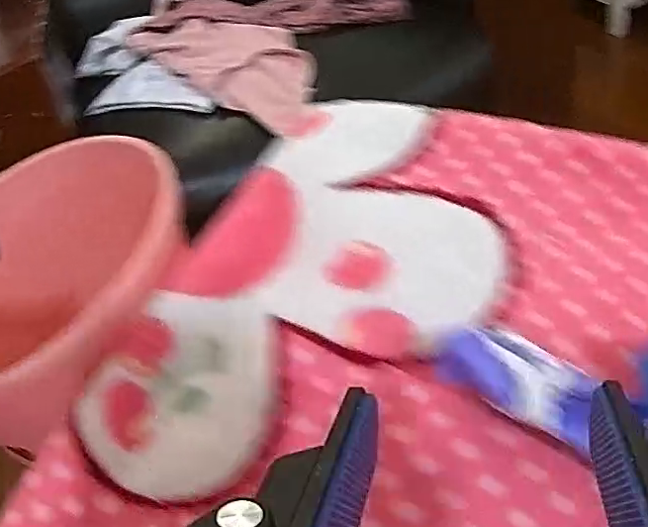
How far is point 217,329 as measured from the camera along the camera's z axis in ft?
1.008

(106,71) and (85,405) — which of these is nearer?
(85,405)

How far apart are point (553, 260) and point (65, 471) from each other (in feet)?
0.848

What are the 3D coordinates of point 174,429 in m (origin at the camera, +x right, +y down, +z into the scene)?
(-0.072, 0.076, 0.273)

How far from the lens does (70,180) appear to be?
1.466ft

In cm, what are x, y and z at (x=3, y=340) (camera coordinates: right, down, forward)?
(-26.3, 6.1, 44.2)

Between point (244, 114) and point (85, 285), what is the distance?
33.6 cm

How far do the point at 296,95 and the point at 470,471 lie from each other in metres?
0.607

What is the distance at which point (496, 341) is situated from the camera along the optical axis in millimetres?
234

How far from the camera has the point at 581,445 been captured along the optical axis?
0.667 ft

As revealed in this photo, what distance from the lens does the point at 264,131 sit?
731 mm

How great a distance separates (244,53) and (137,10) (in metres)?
0.350

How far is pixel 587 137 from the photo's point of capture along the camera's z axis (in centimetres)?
32.1

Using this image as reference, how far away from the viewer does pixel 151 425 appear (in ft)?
0.909

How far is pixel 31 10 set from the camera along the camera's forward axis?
0.741 metres

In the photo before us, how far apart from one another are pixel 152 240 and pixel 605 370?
0.772 feet

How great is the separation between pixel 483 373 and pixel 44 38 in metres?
0.679

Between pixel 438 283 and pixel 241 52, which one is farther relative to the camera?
pixel 241 52

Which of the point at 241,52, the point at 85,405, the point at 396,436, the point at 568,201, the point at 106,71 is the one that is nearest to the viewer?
the point at 396,436

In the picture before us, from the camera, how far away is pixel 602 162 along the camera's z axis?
1.012 ft

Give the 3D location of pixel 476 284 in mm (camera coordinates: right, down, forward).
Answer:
(73, 10, 289)

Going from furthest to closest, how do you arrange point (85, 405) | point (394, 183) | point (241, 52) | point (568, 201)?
1. point (241, 52)
2. point (394, 183)
3. point (568, 201)
4. point (85, 405)
